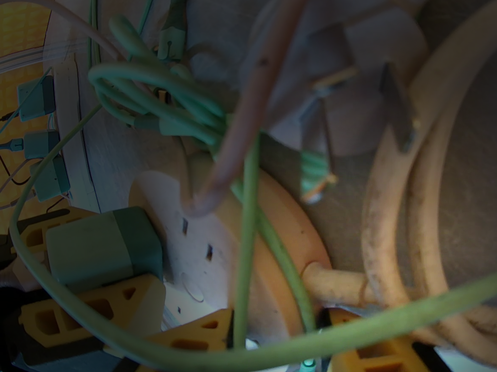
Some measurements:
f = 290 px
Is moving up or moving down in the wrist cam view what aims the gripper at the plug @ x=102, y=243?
up
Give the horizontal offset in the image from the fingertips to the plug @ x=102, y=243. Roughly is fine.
left by 64 mm
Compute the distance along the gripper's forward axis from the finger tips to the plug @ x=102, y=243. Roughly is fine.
7 mm
